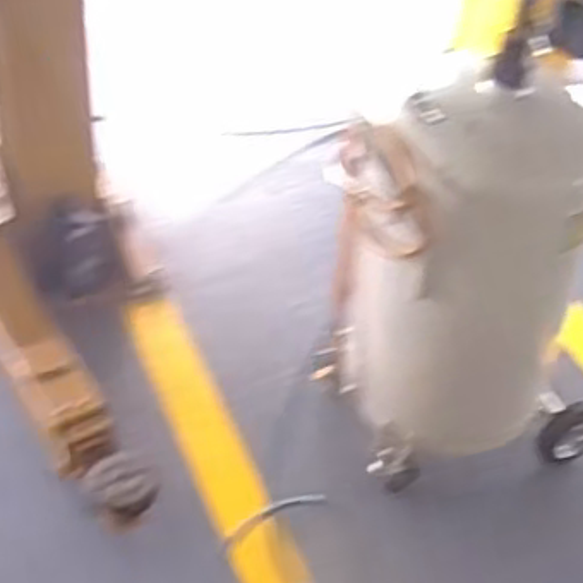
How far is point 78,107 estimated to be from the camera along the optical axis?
1.906 metres

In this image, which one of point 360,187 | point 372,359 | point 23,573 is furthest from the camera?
point 23,573

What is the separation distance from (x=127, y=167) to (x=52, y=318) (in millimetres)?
598

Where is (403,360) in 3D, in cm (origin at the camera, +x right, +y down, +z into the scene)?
(18.8, 11.6, 168.7)

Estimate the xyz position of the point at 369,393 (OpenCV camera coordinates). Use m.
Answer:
(0.136, 0.178, 1.759)

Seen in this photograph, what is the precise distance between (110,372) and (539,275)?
3.003 ft

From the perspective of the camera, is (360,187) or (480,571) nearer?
(360,187)

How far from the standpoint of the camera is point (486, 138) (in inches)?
59.06

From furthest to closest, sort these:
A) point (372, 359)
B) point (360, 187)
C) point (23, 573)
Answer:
point (23, 573) > point (372, 359) > point (360, 187)

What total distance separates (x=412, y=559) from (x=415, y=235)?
60.9 centimetres

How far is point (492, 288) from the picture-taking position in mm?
1655

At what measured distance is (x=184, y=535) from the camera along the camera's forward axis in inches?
81.55

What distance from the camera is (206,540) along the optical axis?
2071 mm

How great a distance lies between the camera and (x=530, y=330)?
66.71 inches

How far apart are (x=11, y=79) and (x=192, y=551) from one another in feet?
3.220

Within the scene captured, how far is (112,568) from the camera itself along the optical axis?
6.645 ft

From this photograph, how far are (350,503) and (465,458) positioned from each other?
0.220m

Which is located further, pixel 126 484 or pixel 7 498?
pixel 7 498

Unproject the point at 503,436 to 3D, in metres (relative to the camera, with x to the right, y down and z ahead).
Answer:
(0.378, 0.259, 1.792)

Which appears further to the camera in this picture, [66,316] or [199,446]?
[66,316]

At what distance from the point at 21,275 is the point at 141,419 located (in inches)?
14.78

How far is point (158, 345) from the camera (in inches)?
79.36

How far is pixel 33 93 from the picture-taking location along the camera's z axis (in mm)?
1850
